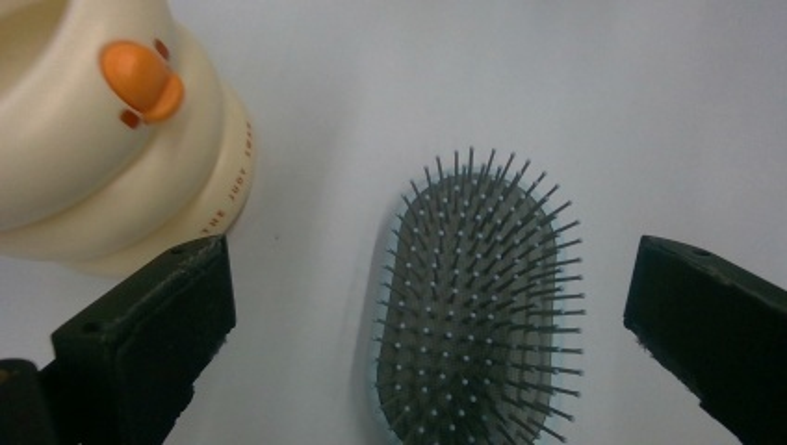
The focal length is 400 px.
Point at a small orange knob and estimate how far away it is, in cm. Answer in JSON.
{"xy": [143, 80], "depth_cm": 10.5}
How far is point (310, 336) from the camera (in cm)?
17.2
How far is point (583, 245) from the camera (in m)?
0.18
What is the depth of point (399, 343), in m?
0.14
